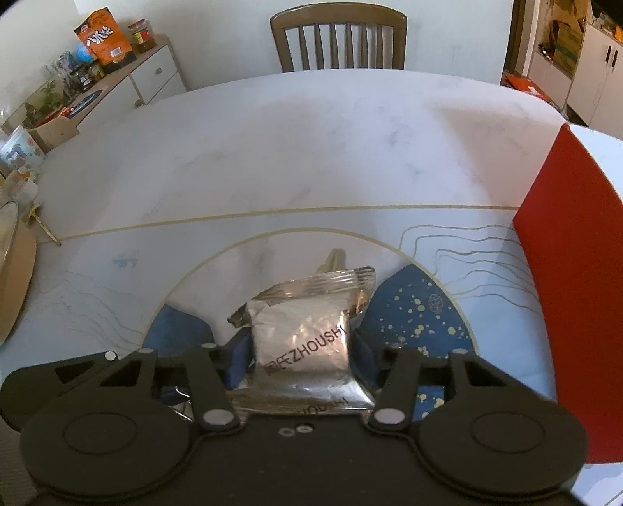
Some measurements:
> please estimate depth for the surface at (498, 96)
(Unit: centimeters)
It's roughly 31.3 cm from the lens.
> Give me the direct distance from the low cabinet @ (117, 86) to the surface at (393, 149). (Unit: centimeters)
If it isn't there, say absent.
About 79.2 cm.
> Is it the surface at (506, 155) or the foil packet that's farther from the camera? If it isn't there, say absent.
Farther: the surface at (506, 155)
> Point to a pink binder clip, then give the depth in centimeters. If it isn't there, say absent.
absent
